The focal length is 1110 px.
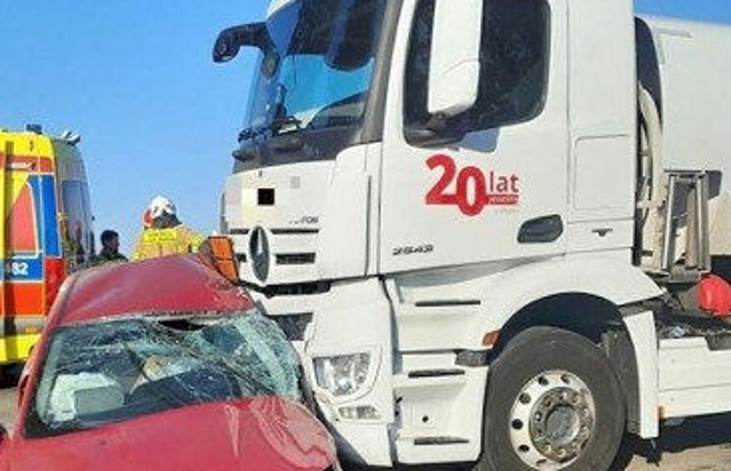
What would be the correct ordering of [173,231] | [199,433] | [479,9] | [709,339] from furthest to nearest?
[173,231]
[709,339]
[479,9]
[199,433]

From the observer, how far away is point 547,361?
6.62 metres

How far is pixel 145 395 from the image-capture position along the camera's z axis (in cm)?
553

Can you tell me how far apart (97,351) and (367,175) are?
1719mm

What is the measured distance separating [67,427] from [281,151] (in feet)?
7.32

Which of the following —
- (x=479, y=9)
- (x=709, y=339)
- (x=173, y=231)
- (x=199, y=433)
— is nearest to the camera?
(x=199, y=433)

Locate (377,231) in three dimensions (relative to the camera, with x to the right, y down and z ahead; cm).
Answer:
(7, -2, 625)

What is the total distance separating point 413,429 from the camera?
635 centimetres

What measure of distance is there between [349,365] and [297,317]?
0.55m

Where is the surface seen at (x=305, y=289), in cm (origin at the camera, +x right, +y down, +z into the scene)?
(-35, 32, 658)

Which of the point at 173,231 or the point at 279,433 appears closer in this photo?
the point at 279,433

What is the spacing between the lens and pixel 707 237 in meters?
7.21

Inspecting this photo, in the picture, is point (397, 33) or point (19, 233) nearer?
point (397, 33)

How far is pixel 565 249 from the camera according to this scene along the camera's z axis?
671cm

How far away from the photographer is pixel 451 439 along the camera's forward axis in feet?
20.8

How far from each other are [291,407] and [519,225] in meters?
1.92

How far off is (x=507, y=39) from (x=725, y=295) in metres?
2.38

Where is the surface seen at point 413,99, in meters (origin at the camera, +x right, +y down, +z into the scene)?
(0.27, -0.77, 6.31)

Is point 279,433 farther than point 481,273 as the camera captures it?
No

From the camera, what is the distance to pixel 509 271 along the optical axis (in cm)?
660

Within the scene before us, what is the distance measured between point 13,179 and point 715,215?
8.59m

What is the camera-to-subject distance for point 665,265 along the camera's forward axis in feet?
23.4

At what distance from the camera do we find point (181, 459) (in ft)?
15.5
